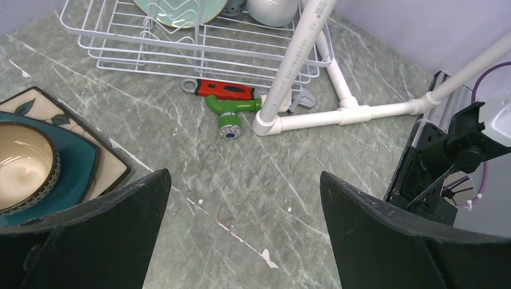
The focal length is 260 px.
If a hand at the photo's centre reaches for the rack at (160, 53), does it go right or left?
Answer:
left
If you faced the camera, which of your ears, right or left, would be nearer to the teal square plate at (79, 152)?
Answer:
right
